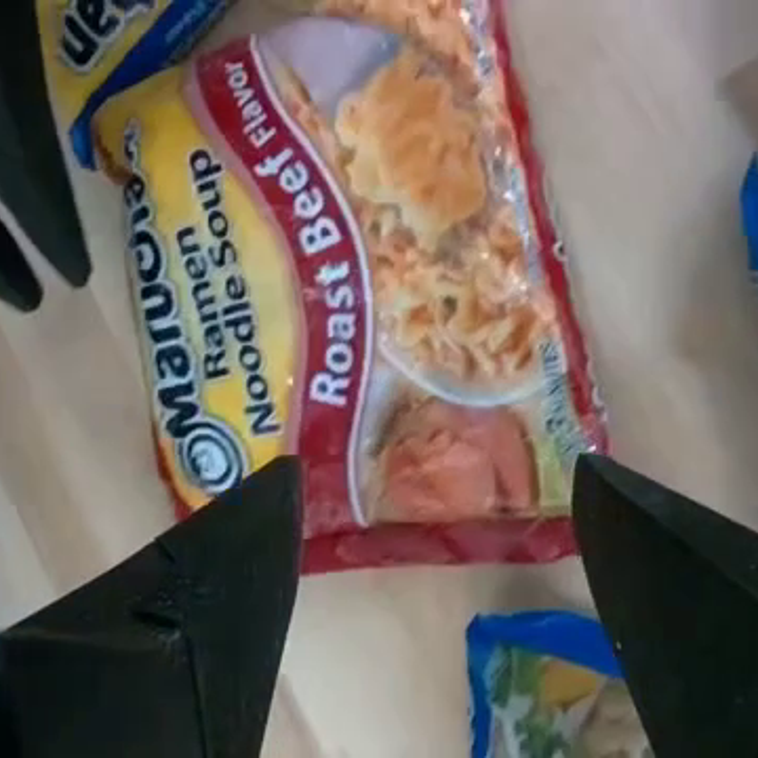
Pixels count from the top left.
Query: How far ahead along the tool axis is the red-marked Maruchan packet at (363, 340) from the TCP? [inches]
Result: 2.1
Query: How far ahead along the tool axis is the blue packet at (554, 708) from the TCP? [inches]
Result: 0.6
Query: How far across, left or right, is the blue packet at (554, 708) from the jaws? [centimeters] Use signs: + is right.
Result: 2.5
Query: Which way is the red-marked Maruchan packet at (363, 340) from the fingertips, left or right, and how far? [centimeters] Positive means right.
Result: -1.7
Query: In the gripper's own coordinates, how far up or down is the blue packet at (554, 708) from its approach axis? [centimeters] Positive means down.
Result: 6.1
